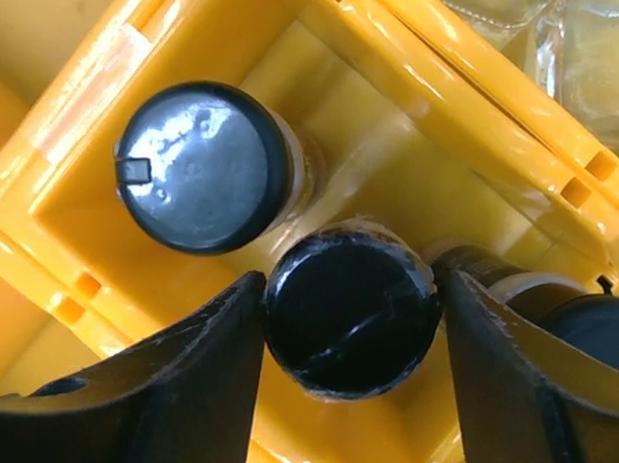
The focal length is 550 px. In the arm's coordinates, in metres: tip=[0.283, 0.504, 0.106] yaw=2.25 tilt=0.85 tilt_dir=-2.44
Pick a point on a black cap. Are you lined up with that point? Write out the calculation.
Black cap: at (205, 163)
Going straight down, the gripper lands at: (356, 282)
Gap right in the picture ≈ -0.034 m
Gap up in the picture ≈ 0.030 m
Picture right, in the arm's axes = (cos(yaw), sin(yaw)) = (cos(2.25), sin(2.25)) = (-0.628, 0.778)
Picture up, in the arm's axes = (-sin(yaw), cos(yaw)) = (-0.778, -0.628)
Move = gap right × picture right + gap up × picture up = -0.034 × (-0.628, 0.778) + 0.030 × (-0.778, -0.628) = (-0.002, -0.045) m
Goal = tip + move = (0.283, 0.504) + (-0.002, -0.045) = (0.281, 0.459) m
Distance to move = √((-0.002)² + (-0.045)²) = 0.045 m
Lined up (within 0.02 m)? 0.045 ≥ 0.02, so no
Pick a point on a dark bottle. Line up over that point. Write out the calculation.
Dark bottle: at (603, 326)
Going straight down, the gripper lands at: (356, 282)
Gap right in the picture ≈ 0.058 m
Gap up in the picture ≈ -0.006 m
Picture right, in the arm's axes = (cos(yaw), sin(yaw)) = (cos(2.25), sin(2.25)) = (-0.628, 0.778)
Picture up, in the arm's axes = (-sin(yaw), cos(yaw)) = (-0.778, -0.628)
Move = gap right × picture right + gap up × picture up = 0.058 × (-0.628, 0.778) + (-0.006) × (-0.778, -0.628) = (-0.032, 0.049) m
Goal = tip + move = (0.283, 0.504) + (-0.032, 0.049) = (0.251, 0.553) m
Distance to move = √((-0.032)² + 0.049²) = 0.059 m
Lined up to begin with (within 0.02 m)? 0.059 ≥ 0.02, so no
